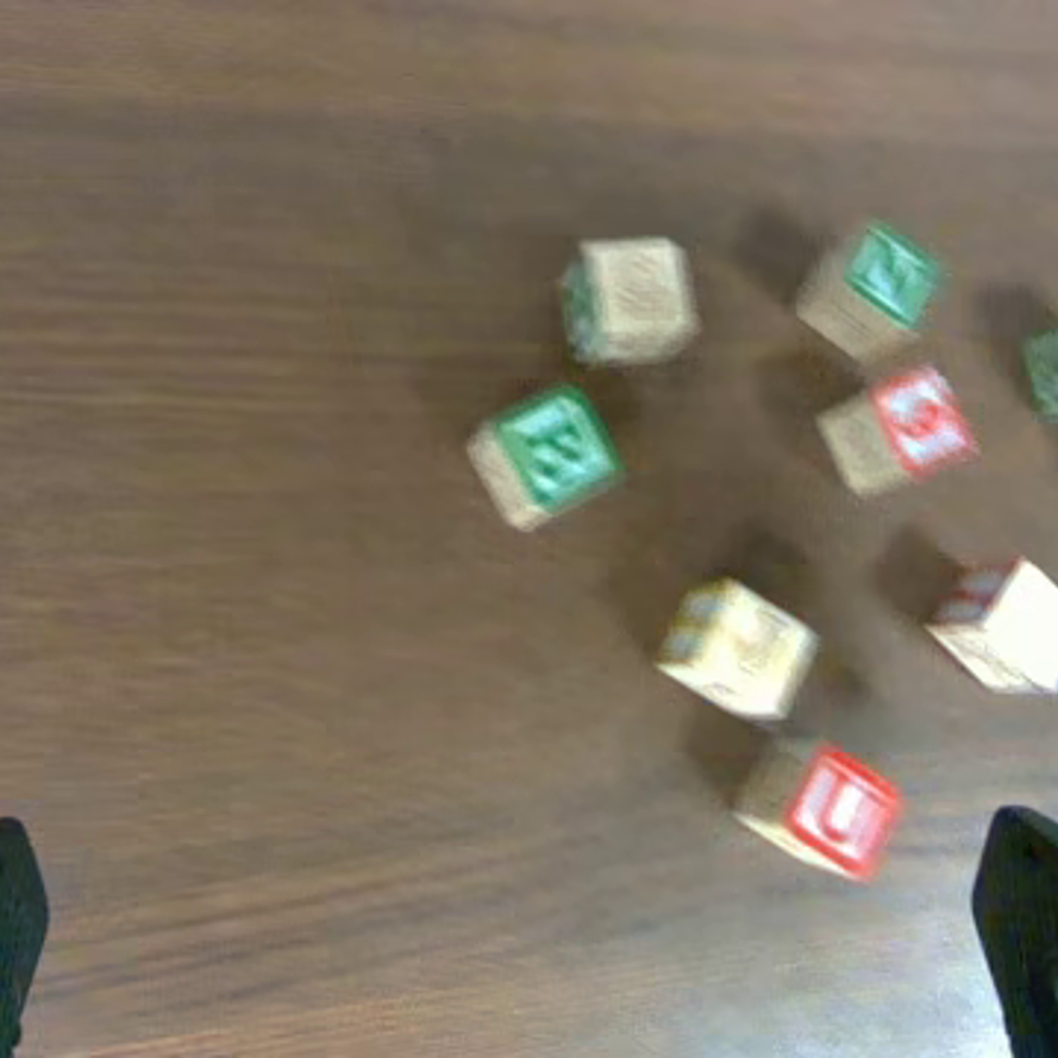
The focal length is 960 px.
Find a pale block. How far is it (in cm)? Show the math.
Position in the image: (739, 648)
Opposite edges: (674, 618), (800, 681)
Apparent size = √((800 − 674)² + (681 − 618)²) = 141 px
True size ≈ 4.4 cm
Depth = focal length × true size ÷ apparent size = 960 × 4.4 ÷ 141 = 30.0 cm
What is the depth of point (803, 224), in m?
0.36
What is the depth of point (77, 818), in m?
0.27
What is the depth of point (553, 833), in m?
0.30
